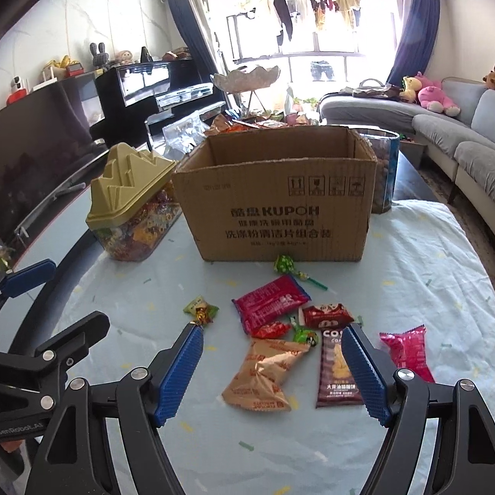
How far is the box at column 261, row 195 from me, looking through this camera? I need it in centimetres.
24.9 centimetres

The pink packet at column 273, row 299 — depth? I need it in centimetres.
26.1 centimetres

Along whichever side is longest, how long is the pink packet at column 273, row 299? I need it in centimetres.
7.8 centimetres

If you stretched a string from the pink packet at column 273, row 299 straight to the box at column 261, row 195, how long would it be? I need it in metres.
0.117 metres

